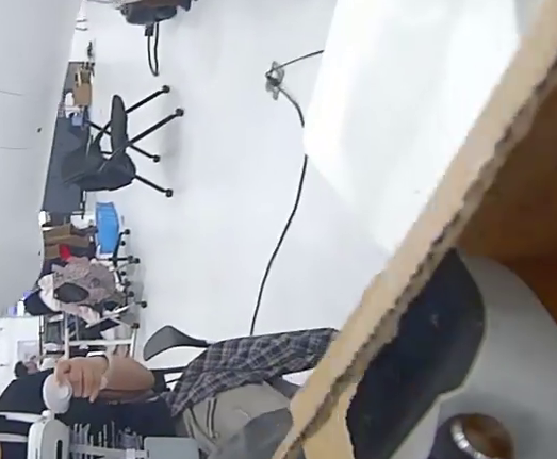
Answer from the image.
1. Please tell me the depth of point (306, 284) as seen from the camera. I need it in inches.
Roughly 75.6 in.
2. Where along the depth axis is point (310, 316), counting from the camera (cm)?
189.3 cm or so.
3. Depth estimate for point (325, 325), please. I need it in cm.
About 181.8 cm from the camera.
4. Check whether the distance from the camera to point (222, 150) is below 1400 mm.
No
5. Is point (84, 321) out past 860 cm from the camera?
No
